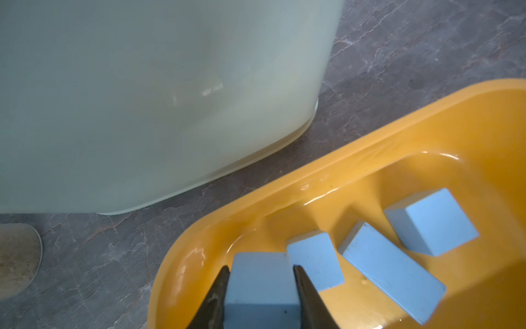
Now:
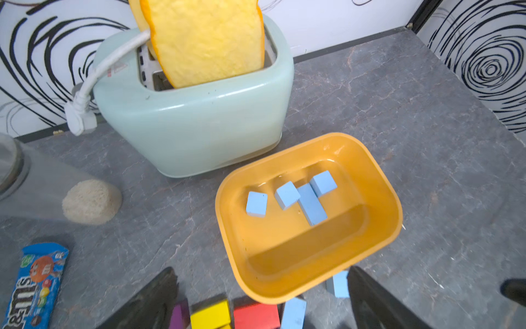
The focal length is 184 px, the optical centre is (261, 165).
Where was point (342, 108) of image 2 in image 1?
[458, 21]
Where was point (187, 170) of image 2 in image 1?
[115, 207]
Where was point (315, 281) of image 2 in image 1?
out of view
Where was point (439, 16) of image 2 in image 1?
out of view
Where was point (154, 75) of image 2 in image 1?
out of view
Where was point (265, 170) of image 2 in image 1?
[282, 199]
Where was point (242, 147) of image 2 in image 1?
[218, 151]
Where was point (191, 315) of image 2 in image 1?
out of view
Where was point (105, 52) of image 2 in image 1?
out of view
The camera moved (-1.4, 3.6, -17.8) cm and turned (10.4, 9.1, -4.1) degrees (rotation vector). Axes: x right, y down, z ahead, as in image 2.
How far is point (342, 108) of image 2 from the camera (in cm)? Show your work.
In image 1: (458, 21)
Lens distortion: small, but non-square pixels can throw off triangulation
Depth ≈ 39.5 cm
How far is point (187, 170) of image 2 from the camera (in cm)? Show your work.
In image 1: (115, 207)
Lens distortion: small
Without the rotation = (115, 207) rotated by (-10.4, -9.1, 4.1) degrees = (43, 240)
Shift in x = 43 − 187 = -144 px
Pixels from centre = 43 − 261 = -218 px
Depth = (focal length × move right − pixels from centre × move ahead) ÷ shift = (184 × (-1.4) − (-218) × (-17.8)) ÷ (-144) = (-257.6 − 3880.4) ÷ (-144) = -4138 ÷ (-144) = 28.7 cm
